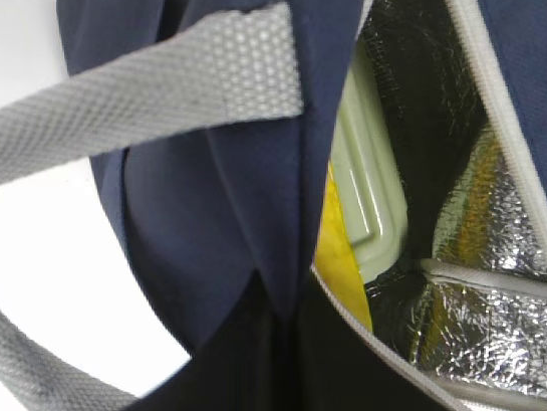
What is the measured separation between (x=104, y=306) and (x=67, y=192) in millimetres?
69

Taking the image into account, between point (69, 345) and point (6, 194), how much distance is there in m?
0.09

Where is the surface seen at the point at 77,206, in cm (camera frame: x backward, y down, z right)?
(-27.7, 0.1, -10.9)

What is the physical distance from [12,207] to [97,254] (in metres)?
0.05

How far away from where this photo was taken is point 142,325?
0.30 meters

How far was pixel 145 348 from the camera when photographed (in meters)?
0.30

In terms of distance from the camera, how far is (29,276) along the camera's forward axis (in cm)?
27.7

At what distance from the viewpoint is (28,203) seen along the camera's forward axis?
27.1 centimetres

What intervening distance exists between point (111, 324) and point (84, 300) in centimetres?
2.1

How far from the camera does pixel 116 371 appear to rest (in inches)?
11.67

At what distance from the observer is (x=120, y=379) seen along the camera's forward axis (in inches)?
11.74

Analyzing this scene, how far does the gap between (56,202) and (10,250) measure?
36 millimetres

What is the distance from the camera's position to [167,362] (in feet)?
0.99

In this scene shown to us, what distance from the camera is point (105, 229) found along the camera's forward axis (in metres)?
0.28

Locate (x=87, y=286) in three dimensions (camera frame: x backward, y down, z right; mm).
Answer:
(-285, 47, -106)

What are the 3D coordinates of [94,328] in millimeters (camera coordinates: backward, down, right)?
(-289, 71, -104)

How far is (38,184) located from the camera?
0.27 m

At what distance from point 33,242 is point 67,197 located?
0.03 metres
